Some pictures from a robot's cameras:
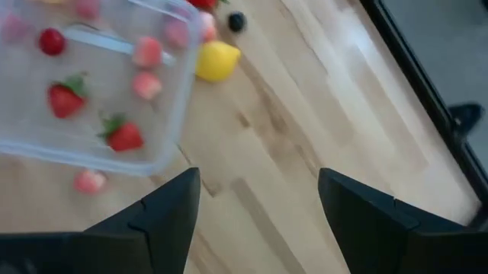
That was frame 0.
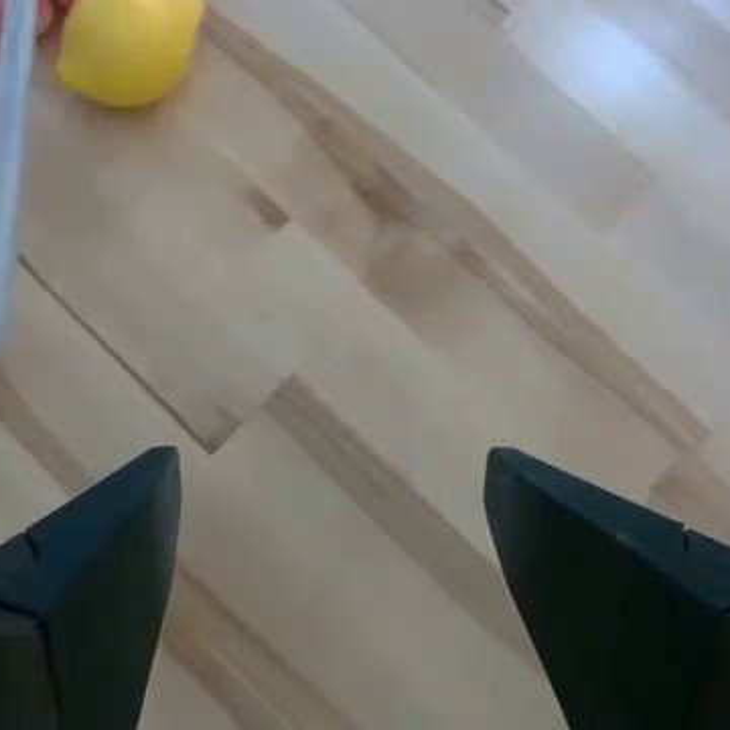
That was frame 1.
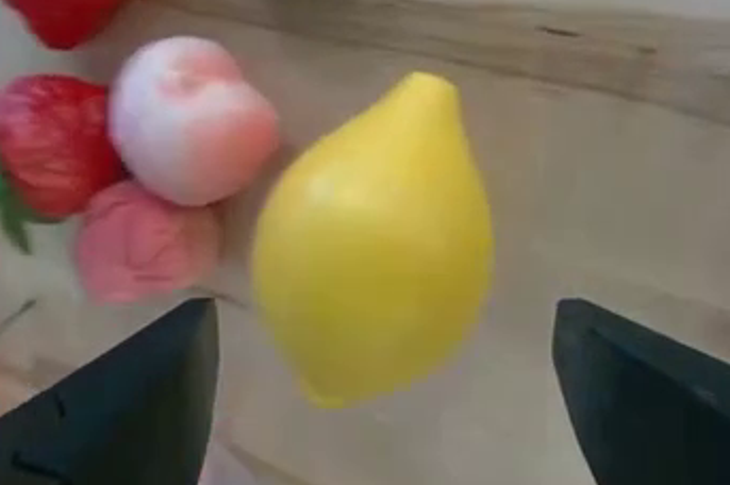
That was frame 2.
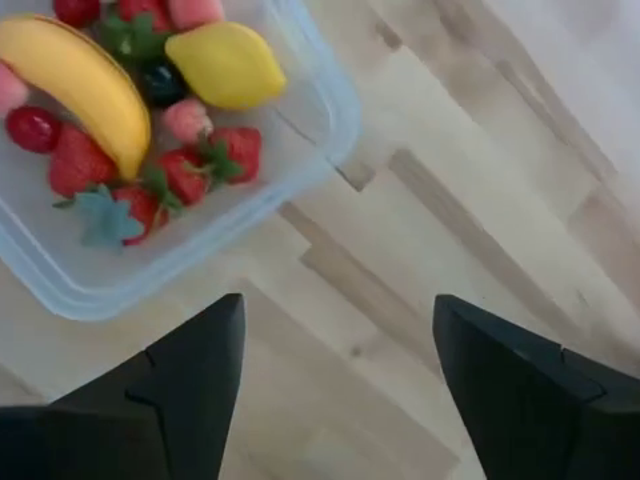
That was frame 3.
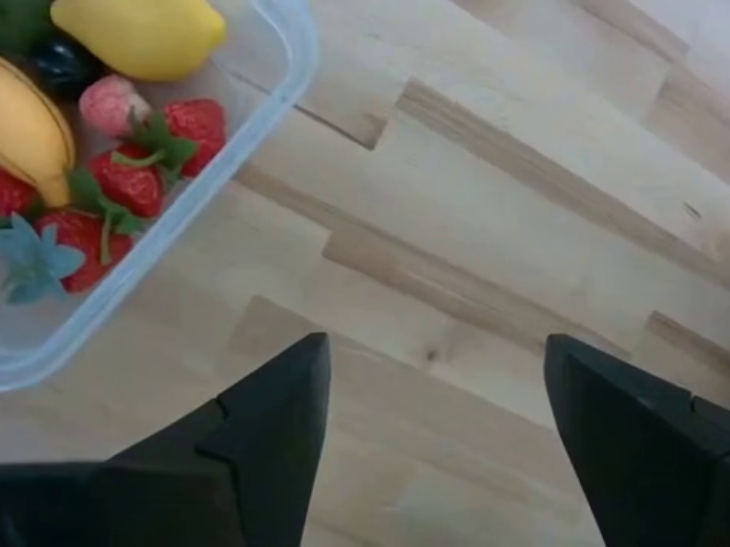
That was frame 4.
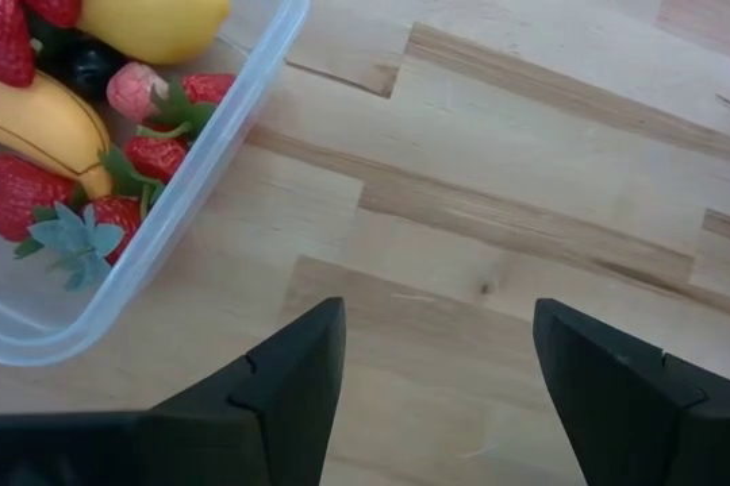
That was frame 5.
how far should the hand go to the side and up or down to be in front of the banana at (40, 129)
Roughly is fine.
The alignment correction needed for the banana at (40, 129) in the gripper's own frame is 156 mm left and 38 mm up.

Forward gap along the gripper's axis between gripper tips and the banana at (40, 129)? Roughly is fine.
Along the gripper's pointing direction, the banana at (40, 129) lies ahead of the fingertips by 80 mm.

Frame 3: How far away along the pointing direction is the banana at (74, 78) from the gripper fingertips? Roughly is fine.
Depth-wise, along the approach, the banana at (74, 78) lies in front of the fingers by 127 mm.

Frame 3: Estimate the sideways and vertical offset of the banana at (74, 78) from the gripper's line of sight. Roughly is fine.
For the TCP to aim directly at the banana at (74, 78), the required in-plane correction is 125 mm left and 56 mm up.

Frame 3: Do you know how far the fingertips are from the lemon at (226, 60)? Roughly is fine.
The distance from the fingertips to the lemon at (226, 60) is 162 mm.

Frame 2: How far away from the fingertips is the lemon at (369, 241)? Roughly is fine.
From the end effector fingertips to the lemon at (369, 241) it is 15 mm.

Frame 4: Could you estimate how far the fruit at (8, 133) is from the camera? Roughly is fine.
The fruit at (8, 133) appears at a camera distance of 183 mm.

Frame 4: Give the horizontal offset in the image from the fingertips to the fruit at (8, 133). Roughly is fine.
Relative to the jaws, the side-to-side position of the fruit at (8, 133) is 158 mm left.

